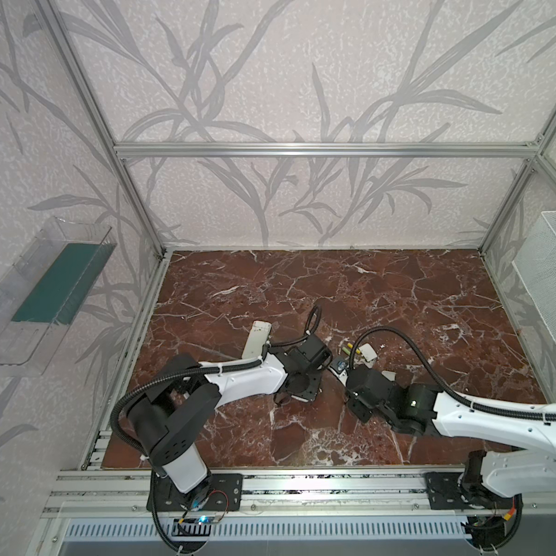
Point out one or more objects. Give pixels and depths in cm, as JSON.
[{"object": "white battery cover", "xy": [367, 350], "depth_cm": 98.5}, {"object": "aluminium base rail", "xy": [73, 493], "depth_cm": 76.9}]
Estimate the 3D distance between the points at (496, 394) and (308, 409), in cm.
50.0
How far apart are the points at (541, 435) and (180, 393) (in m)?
0.508
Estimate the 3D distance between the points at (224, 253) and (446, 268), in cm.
79.6
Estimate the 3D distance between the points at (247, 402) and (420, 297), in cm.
63.2
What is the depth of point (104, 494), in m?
0.768
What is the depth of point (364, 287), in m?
1.143
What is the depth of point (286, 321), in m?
1.063
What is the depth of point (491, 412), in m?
0.505
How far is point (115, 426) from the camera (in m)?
0.456
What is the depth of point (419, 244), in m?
1.291
